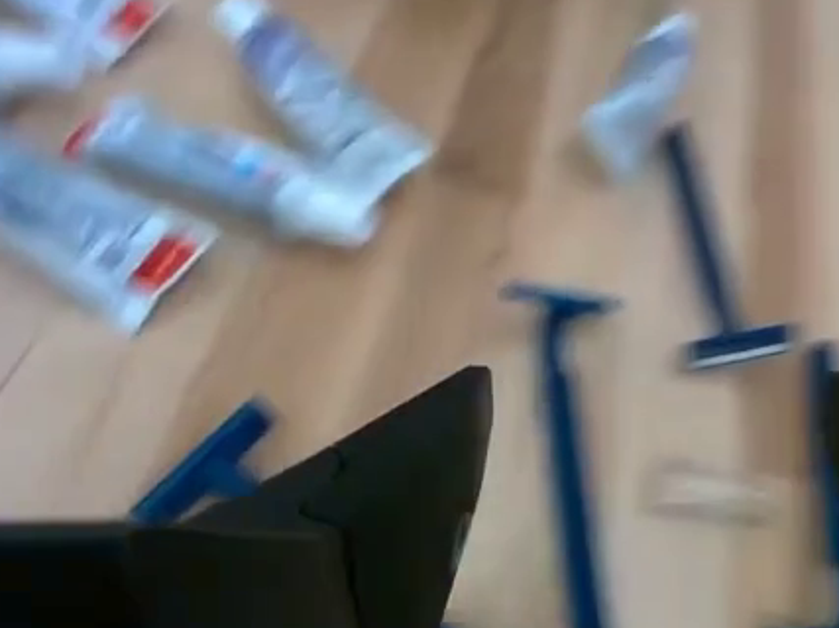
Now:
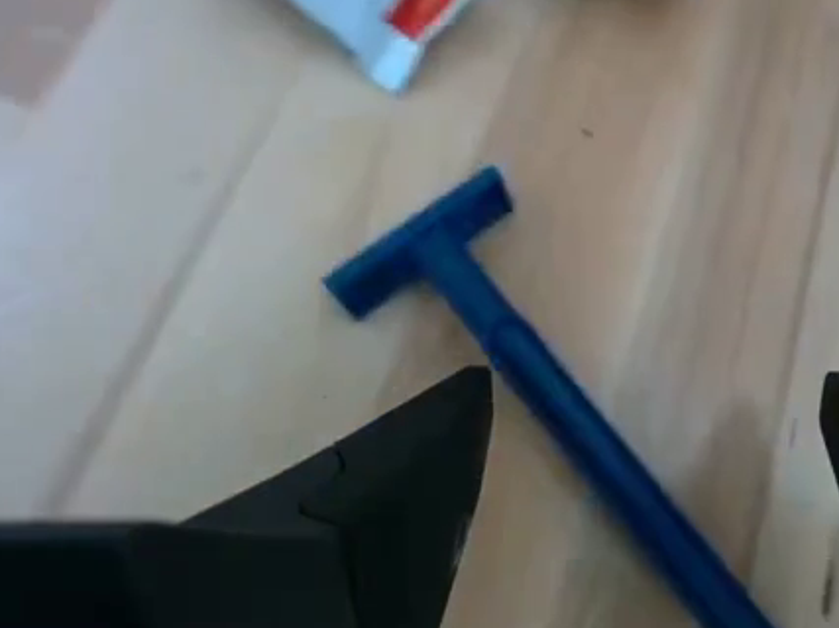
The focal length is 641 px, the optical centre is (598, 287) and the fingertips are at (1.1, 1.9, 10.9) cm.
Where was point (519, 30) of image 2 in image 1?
[236, 279]
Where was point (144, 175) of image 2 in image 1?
out of view
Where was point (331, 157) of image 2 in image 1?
[72, 388]
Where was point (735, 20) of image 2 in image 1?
[405, 261]
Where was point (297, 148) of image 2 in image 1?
[42, 383]
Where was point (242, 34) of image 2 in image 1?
[2, 299]
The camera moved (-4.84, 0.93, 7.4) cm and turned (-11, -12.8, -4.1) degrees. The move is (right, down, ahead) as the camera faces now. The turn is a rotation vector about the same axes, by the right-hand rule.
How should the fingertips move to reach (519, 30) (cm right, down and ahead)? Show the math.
Same point in image 1: (236, 279)
Lens distortion: small
Without the rotation = (236, 279) rotated by (11, 12.8, 4.1) degrees = (406, 141)
Shift in x = 406 - 519 = -113 px
Pixels from centre = 406 - 598 = -192 px
Depth = (focal length * move right - pixels from centre * move ahead) / shift = (641 * (-4.84) - (-192) * 7.4) / (-113) = (-3102.44 - (-1420.8)) / (-113) = -1681.64 / (-113) = 14.9 cm
Right of the camera = (x - centre x) * depth / focal length = (519 - 598) * 14.9 / 641 = -1.8 cm
Down from the camera = (y - centre y) * depth / focal length = (30 - 287) * 14.9 / 641 = -6.0 cm
From the fingertips = (right, down, depth) - fingertips = (-1.8, -6.0, 14.9) - (1.1, 1.9, 10.9) = (-2.9, -7.9, 4.0) cm
If I closed now, would that point be between the fingertips? no
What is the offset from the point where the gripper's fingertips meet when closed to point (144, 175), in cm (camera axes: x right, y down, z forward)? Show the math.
Same point in image 1: out of view, so can't triangulate
Depth ≈ 12.8 cm
Right of the camera = (x - centre x) * depth / focal length = (144 - 598) * 12.8 / 641 = -9.1 cm
Down from the camera = (y - centre y) * depth / focal length = (175 - 287) * 12.8 / 641 = -2.2 cm
From the fingertips = (right, down, depth) - fingertips = (-9.1, -2.2, 12.8) - (1.1, 1.9, 10.9) = (-10.2, -4.1, 1.9) cm
If I closed now, would that point be between the fingertips? no
